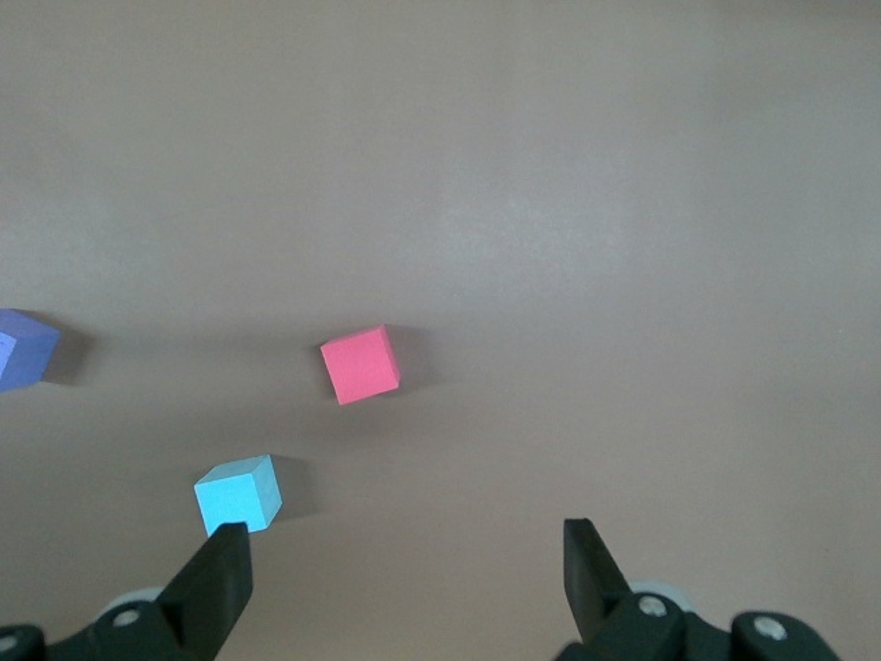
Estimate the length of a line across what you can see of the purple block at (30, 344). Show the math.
Real size: about 6.8 cm
Endpoints: (30, 318), (30, 384)
Apparent size = 384 - 318 = 66 px
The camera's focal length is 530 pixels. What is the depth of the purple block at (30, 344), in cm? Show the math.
Distance from the camera = focal length * real size / apparent size = 530 * 6.8 / 66 = 54.6 cm
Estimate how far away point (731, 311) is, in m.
0.579
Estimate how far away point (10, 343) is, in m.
0.493
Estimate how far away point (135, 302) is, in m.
0.559
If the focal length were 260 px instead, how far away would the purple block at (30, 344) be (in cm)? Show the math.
Distance from the camera = focal length * real size / apparent size = 260 * 6.8 / 66 = 26.8 cm
